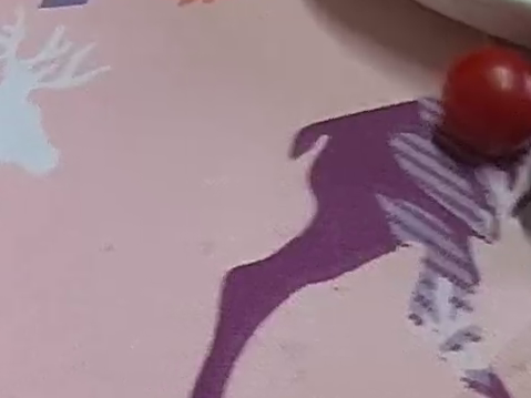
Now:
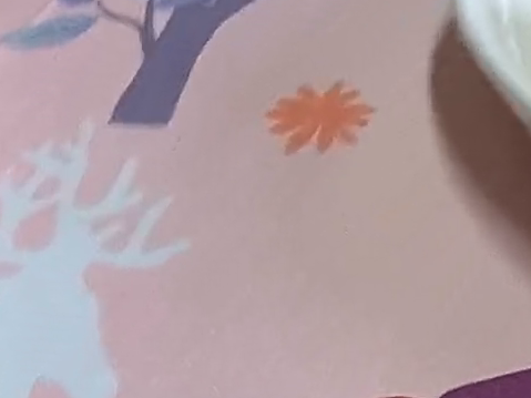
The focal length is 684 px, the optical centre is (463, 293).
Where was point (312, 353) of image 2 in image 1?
[206, 115]
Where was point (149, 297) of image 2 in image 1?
[81, 100]
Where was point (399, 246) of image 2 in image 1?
[269, 50]
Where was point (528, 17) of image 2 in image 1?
out of view
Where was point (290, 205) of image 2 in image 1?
[187, 36]
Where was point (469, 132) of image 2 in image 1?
out of view
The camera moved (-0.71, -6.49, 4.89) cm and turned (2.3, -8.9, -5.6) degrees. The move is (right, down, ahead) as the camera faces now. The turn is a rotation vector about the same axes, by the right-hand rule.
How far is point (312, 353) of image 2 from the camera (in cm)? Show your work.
Same point in image 1: (206, 115)
Lens distortion: too large to triangulate
Depth ≈ 15.2 cm
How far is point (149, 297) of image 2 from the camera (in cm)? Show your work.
Same point in image 1: (81, 100)
Lens distortion: too large to triangulate
Depth ≈ 15.7 cm
